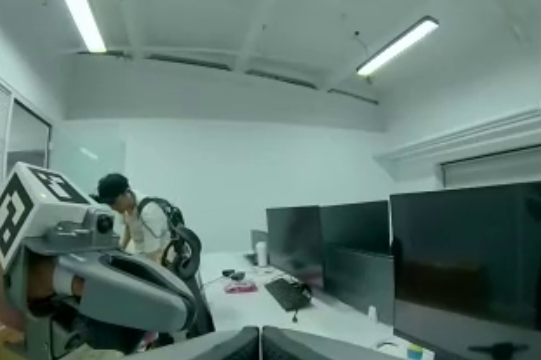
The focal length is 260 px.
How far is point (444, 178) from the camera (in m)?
3.680
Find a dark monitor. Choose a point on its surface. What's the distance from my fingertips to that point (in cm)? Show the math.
Where the fingertips would meet: pixel (245, 321), depth ≈ 10.7 cm
Dark monitor: pixel (293, 226), depth ≈ 129.3 cm
Forward = object depth - fingertip depth = 129.3 - 10.7 = 118.6 cm
Right of the fingertips ≈ 16.4 cm
Down from the fingertips ≈ 8.8 cm
Straight-line distance = sqrt(forward^2 + right^2 + down^2) = sqrt(118.6^2 + 16.4^2 + 8.8^2) = 120.1 cm
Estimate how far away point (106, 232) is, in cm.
22.4
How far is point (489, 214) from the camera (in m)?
0.378
